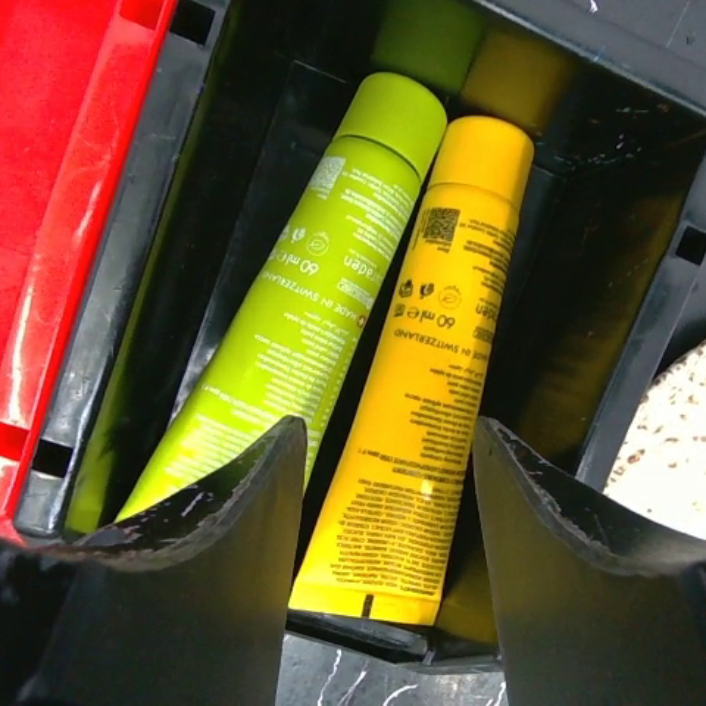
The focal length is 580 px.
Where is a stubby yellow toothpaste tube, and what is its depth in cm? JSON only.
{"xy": [381, 543], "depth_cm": 16.5}
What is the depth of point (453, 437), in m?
0.166
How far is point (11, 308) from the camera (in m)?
0.183
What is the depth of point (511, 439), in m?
0.126
